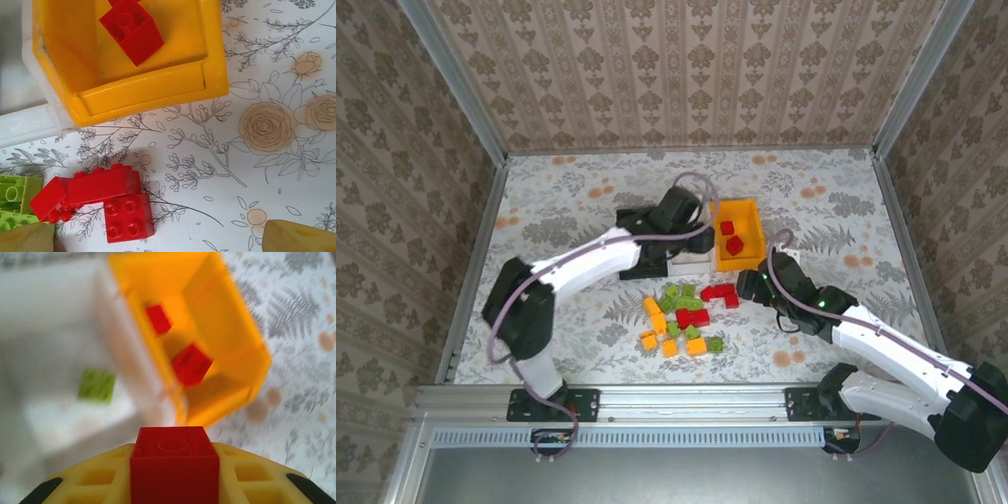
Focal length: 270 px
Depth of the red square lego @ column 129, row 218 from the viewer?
7.5 inches
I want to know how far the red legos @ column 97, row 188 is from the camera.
7.4 inches
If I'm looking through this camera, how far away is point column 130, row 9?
8.1 inches
